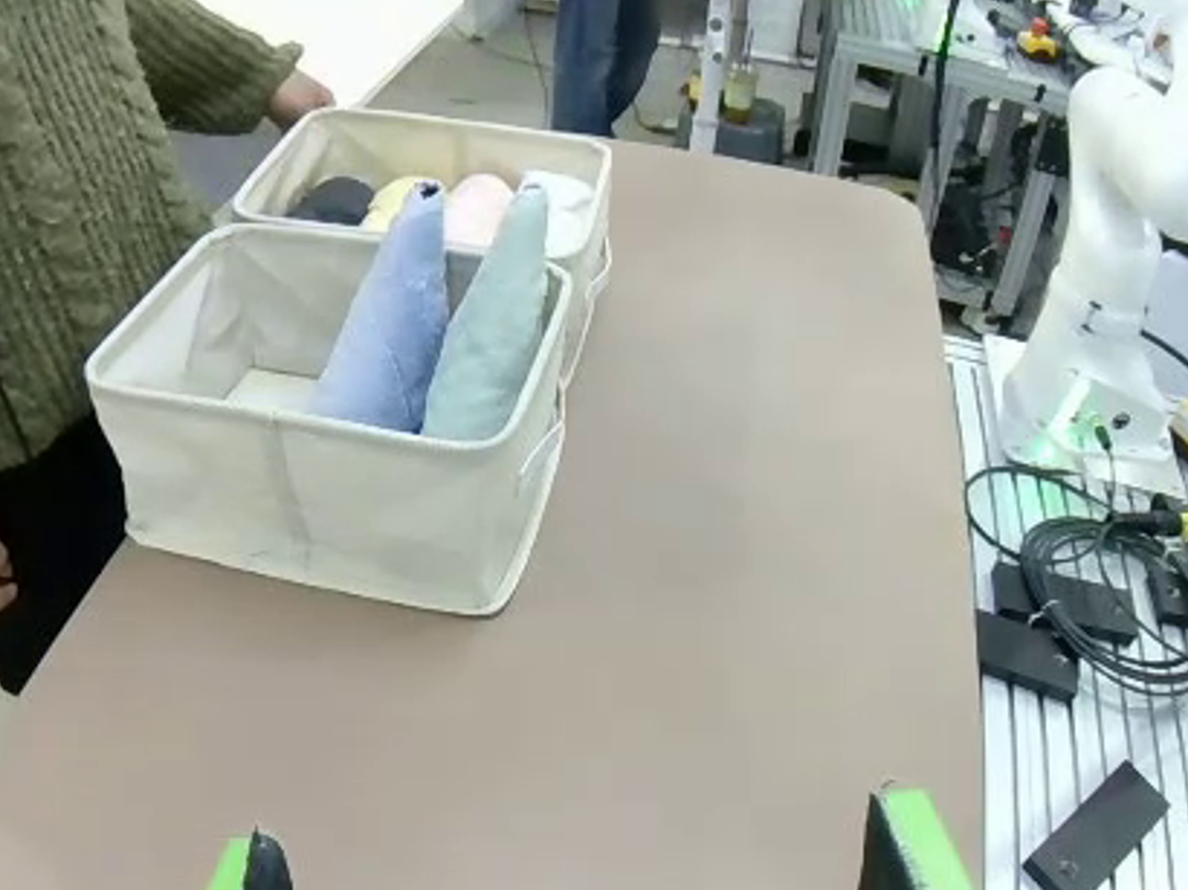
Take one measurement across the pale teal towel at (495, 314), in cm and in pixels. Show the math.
Actual size ~ 5.8 cm
Endpoints: (461, 301), (544, 334)
Apparent size = sqrt((544 - 461)**2 + (334 - 301)**2) = 89 px
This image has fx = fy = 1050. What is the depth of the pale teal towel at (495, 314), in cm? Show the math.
Depth = focal length * actual size / apparent size = 1050 * 5.8 / 89 = 68.4 cm
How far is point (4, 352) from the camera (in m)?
0.67
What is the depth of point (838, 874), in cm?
54.5
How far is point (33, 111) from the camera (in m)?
0.63
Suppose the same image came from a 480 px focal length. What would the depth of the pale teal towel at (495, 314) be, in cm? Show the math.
Depth = focal length * actual size / apparent size = 480 * 5.8 / 89 = 31.3 cm
